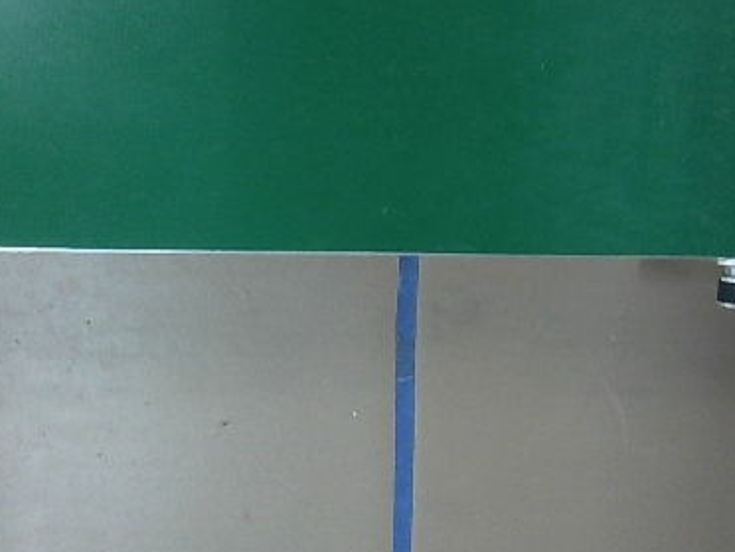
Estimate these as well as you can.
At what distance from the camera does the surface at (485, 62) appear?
37.6 centimeters.
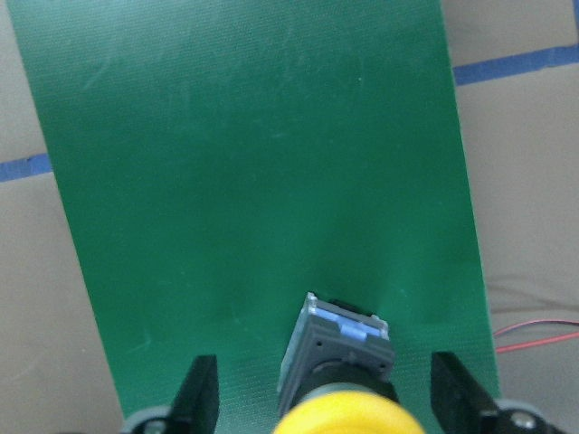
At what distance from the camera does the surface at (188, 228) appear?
15.7 centimeters.
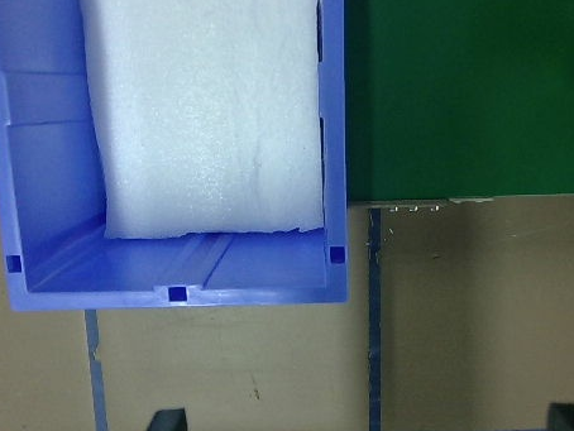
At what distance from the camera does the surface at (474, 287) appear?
48.5 centimeters.
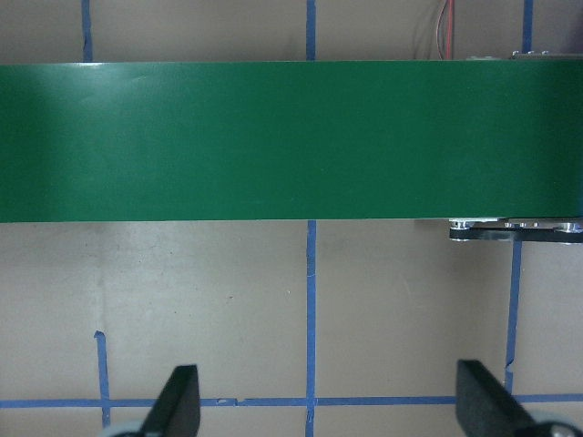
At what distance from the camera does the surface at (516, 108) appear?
40.0 centimeters.
